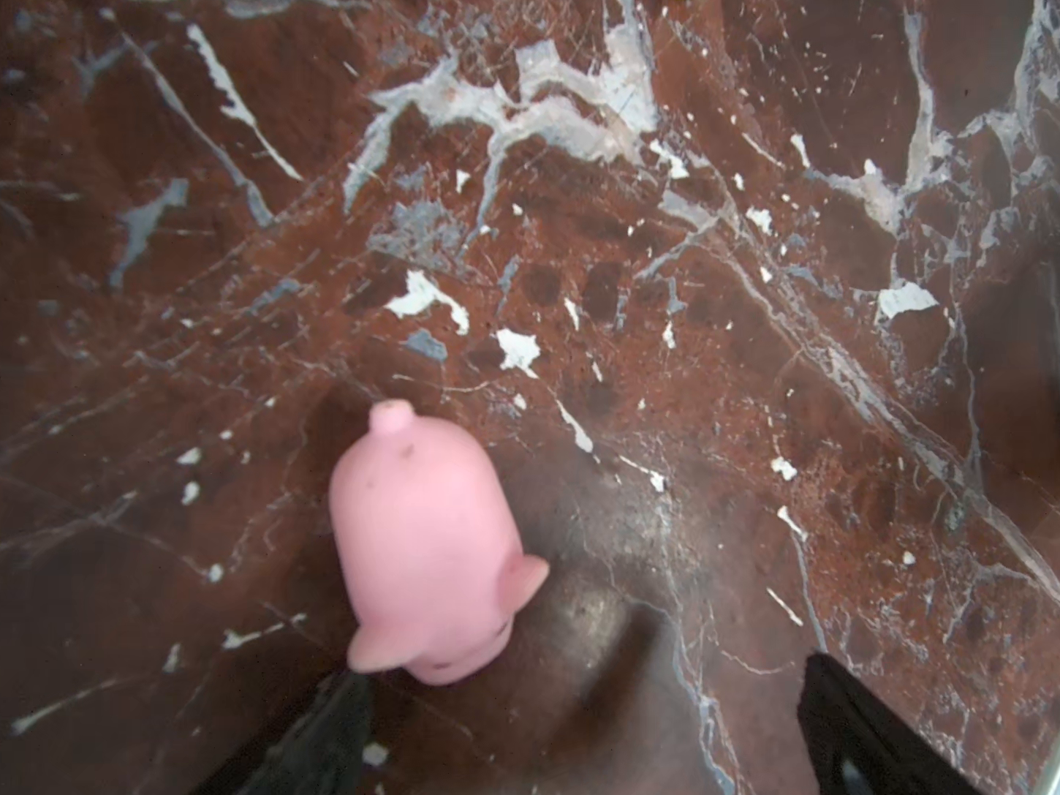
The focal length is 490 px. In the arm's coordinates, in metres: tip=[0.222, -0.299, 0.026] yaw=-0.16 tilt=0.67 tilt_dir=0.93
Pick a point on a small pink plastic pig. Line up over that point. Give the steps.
Small pink plastic pig: pixel (442, 578)
Spot straight below the gripper: (550, 652)
Error right in the image ~ -0.027 m
Error up in the image ~ 0.022 m
Image right, in the arm's axes = (cos(yaw), sin(yaw)) = (cos(-0.16), sin(-0.16)) = (0.987, -0.159)
Image up, in the arm's axes = (-sin(yaw), cos(yaw)) = (0.159, 0.987)
Move = error right * image right + error up * image up = -0.027 * (0.987, -0.159) + 0.022 * (0.159, 0.987) = (-0.023, 0.026) m
New position = tip + move = (0.222, -0.299) + (-0.023, 0.026) = (0.199, -0.273) m
Length of the move = sqrt((-0.023)**2 + 0.026**2) = 0.035 m
Lined up before moving (within 0.02 m)? 0.035 >= 0.02, so no
